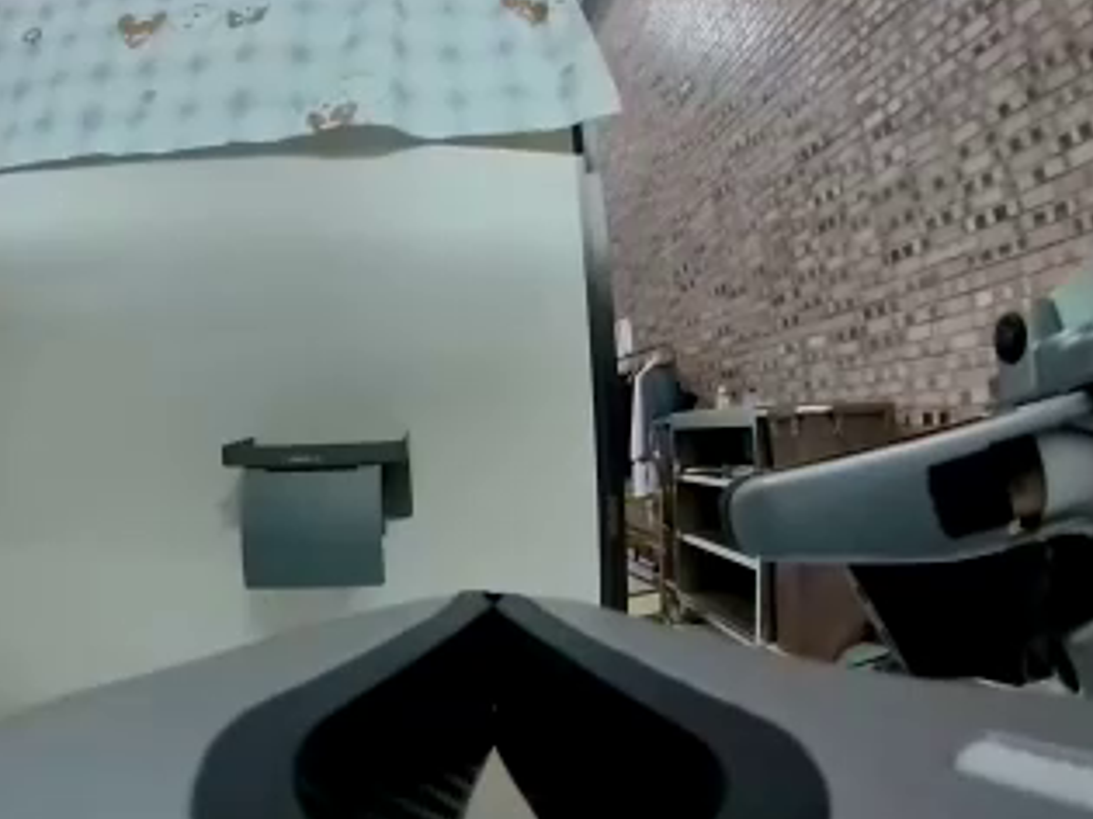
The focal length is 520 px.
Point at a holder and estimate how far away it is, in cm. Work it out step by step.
Pixel: (310, 508)
Edges: (317, 445), (317, 588)
Span in the image = 588 − 445 = 143 px
Real span ≈ 13.0 cm
Distance = focal length × real span / span in the image = 520 × 13.0 / 143 = 47.3 cm
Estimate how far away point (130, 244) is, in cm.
58.2
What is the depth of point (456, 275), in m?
0.621
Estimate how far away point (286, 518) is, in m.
0.444
